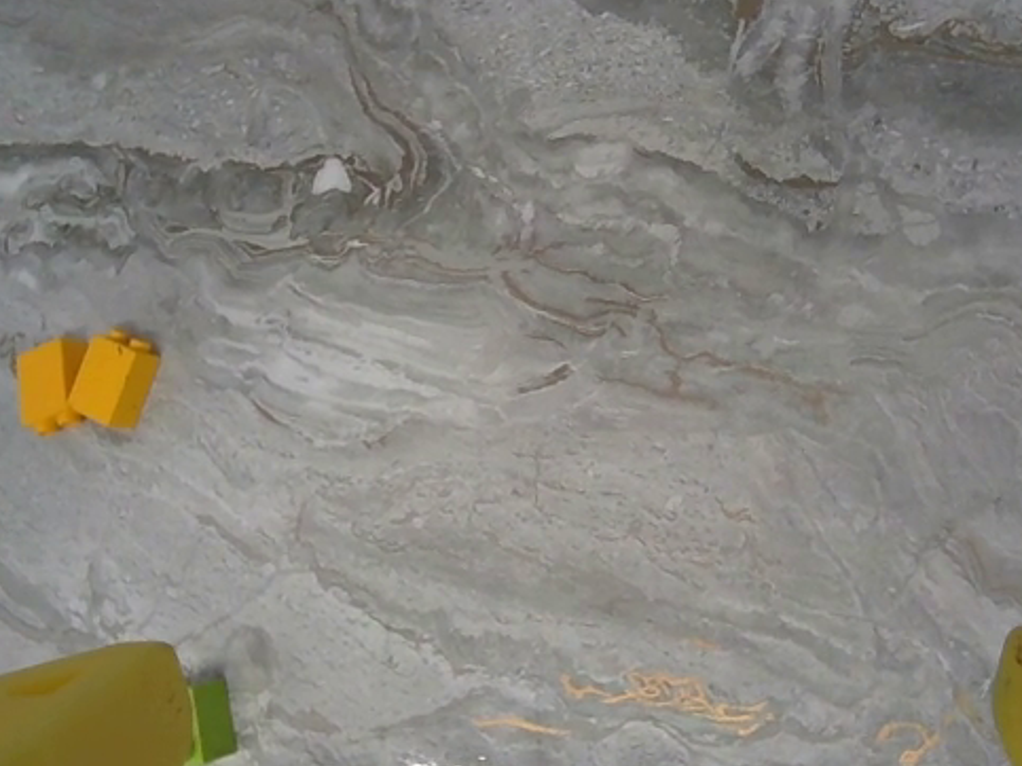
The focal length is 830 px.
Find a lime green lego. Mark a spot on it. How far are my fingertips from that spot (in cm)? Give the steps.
Where the fingertips would meet: pixel (592, 673), depth ≈ 9.3 cm
Lime green lego: pixel (214, 735), depth ≈ 34.4 cm
Forward = object depth − fingertip depth = 34.4 − 9.3 = 25.1 cm
Right of the fingertips ≈ -15.5 cm
Down from the fingertips ≈ 12.2 cm
Straight-line distance = √(forward² + right² + down²) = √(25.1² + (-15.5)² + 12.2²) = 31.9 cm
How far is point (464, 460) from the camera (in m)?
0.336
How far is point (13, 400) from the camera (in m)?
0.435
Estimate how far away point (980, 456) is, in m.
0.269
